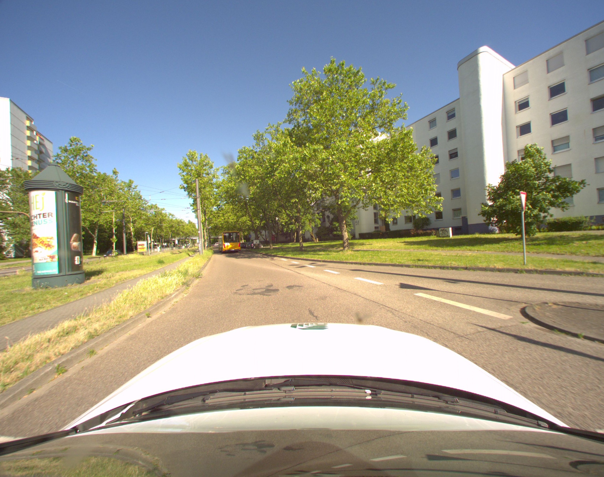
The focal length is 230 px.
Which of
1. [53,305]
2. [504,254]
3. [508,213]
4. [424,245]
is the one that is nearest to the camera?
[53,305]

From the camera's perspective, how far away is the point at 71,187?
9809 millimetres

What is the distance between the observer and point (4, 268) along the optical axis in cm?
3066

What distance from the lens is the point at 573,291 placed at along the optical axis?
17.3 ft

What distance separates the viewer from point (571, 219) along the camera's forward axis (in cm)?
1885

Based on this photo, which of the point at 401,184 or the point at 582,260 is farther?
the point at 401,184

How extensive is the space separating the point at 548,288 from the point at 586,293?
0.69 metres

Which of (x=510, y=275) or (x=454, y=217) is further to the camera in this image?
(x=454, y=217)

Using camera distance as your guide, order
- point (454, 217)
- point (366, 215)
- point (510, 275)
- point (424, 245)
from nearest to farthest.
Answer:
point (510, 275) < point (424, 245) < point (454, 217) < point (366, 215)

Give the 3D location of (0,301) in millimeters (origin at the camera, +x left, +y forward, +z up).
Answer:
(10012, 7407, -2092)

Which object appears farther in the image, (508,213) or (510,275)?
(508,213)

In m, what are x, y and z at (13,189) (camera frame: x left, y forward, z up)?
(58.68, 45.36, 9.47)

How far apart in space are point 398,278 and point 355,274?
5.99 ft

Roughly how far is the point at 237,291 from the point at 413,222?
3716 cm

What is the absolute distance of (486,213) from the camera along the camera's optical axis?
1673 centimetres

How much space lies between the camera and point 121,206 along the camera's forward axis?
3305cm

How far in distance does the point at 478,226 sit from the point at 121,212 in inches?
1860

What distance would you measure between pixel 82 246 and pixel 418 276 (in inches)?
570

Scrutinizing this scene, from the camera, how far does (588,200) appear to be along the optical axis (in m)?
21.3

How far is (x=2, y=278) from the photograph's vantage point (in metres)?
15.9

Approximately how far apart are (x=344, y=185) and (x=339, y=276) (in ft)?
28.3

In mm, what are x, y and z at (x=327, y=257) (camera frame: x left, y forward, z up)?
(-1512, 15863, -1396)

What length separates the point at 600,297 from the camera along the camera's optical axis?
15.5 ft
